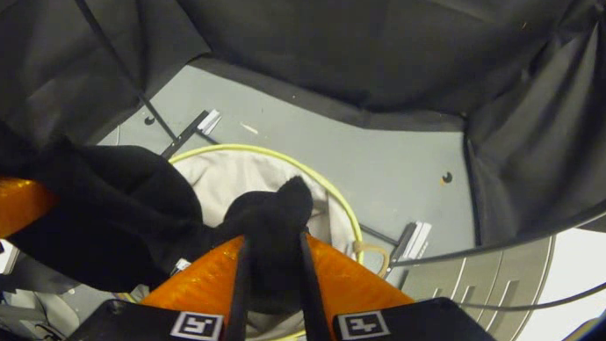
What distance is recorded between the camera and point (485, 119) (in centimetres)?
89.2

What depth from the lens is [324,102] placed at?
0.949 meters

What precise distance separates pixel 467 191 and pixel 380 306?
1.014 metres

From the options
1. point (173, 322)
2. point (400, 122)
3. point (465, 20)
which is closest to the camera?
point (173, 322)

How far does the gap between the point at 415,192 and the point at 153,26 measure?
1.093 m

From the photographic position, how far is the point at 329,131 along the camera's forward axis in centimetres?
91.1

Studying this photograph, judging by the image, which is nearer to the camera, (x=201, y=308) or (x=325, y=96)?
(x=201, y=308)

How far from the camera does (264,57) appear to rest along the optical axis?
0.870m

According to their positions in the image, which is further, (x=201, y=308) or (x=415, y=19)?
(x=415, y=19)

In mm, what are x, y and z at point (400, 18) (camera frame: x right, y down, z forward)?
(288, -459, 640)

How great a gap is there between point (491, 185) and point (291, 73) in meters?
0.901

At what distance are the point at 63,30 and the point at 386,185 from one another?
1106mm

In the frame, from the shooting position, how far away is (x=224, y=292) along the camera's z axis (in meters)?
0.100

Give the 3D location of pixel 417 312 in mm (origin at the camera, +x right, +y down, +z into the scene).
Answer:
(39, 56, 79)

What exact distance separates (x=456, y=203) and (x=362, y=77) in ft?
1.965

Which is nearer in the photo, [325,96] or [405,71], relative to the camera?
[405,71]

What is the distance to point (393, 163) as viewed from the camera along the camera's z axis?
91.1 cm

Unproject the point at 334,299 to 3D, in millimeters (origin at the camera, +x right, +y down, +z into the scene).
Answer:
(13, 56, 97)

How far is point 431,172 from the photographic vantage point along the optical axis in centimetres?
92.2

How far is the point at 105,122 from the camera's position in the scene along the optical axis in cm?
79.2

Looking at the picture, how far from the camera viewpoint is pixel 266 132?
2.871ft

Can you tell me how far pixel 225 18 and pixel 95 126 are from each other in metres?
0.613

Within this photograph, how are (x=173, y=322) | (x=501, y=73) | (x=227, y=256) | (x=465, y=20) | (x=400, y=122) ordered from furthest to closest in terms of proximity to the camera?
1. (x=400, y=122)
2. (x=501, y=73)
3. (x=465, y=20)
4. (x=227, y=256)
5. (x=173, y=322)
